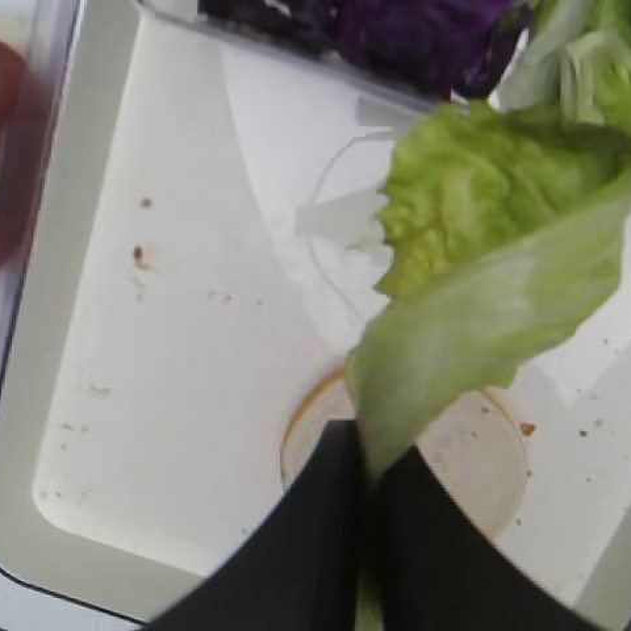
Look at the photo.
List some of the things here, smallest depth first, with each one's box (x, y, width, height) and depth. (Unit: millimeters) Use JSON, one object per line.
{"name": "purple cabbage", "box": [200, 0, 328, 99], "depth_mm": 189}
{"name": "round beige slice", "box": [281, 371, 247, 168], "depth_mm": 240}

